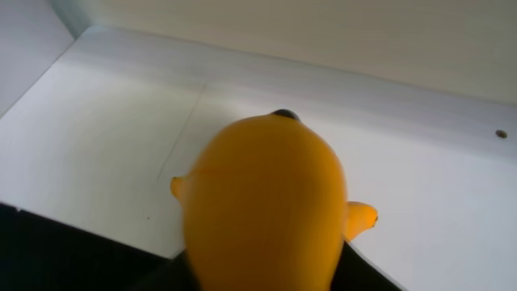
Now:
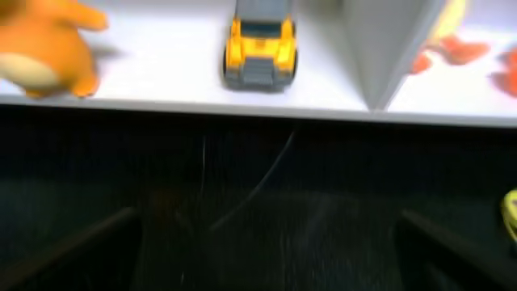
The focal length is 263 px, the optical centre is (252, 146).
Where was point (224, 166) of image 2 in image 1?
out of view
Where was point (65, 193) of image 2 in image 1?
out of view
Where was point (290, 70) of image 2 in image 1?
out of view
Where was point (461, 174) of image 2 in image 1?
out of view
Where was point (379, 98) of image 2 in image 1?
out of view
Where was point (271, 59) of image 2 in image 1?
out of view
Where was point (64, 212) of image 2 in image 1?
out of view
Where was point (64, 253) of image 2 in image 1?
on the gripper
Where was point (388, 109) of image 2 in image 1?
out of view
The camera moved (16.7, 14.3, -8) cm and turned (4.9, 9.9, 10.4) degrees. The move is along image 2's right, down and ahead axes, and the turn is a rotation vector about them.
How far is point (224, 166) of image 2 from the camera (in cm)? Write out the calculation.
In image 1: out of view, so can't triangulate
Depth by eye: about 30.3 cm
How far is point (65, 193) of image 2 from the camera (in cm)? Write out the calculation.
In image 1: out of view, so can't triangulate
Depth by eye: about 27.8 cm
